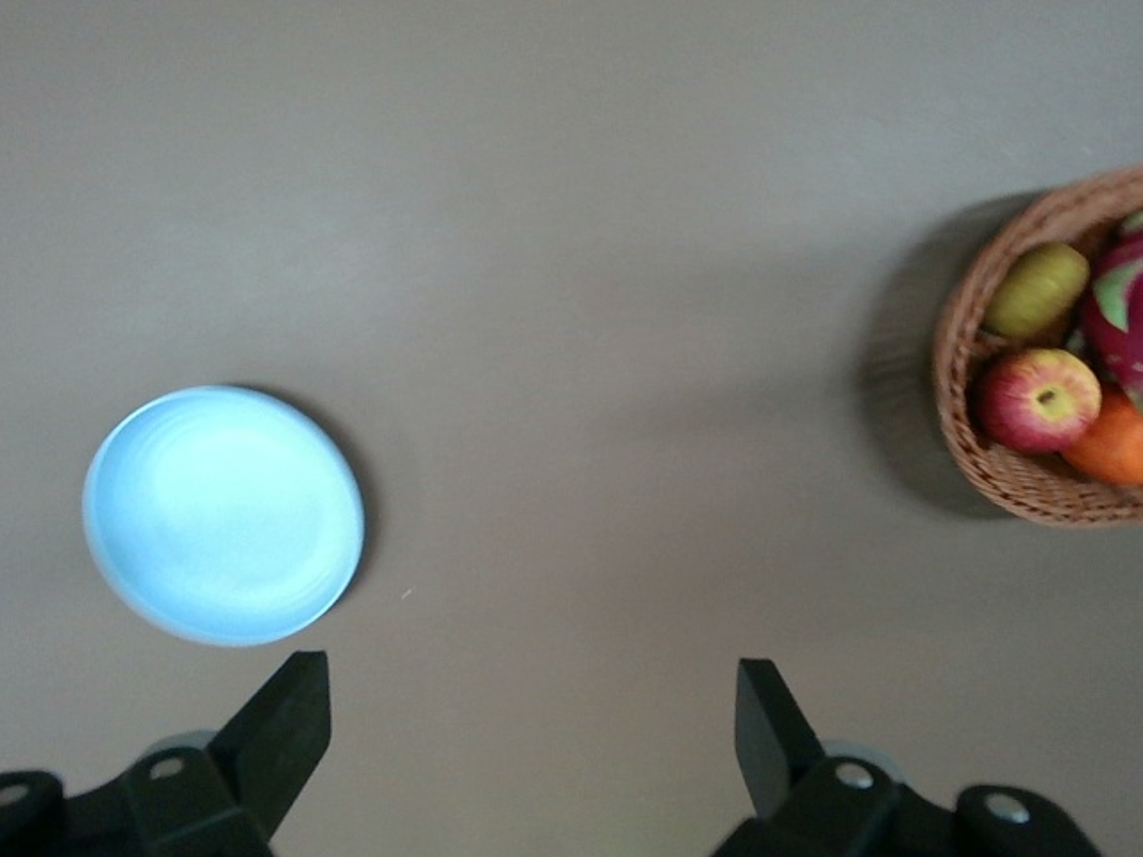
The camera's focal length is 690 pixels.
Query: Which item needs a wide doorway for the arm to carry it through, the light blue plate near (224, 522) or the apple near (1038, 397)?
Options: the light blue plate | the apple
Result: the light blue plate
Query: If you stood in front of the camera, facing it, which way, left or right, would you turn your head to look straight at the light blue plate near (224, 522)?
Options: right | left
Result: right
Query: If both sat the same distance from one lamp, which of the light blue plate near (224, 522) or the apple would cast the smaller shadow?
Options: the light blue plate | the apple
Result: the apple
Query: Should a person facing the camera turn left to look at the orange near (1109, 450)?
Options: no | yes
Result: yes
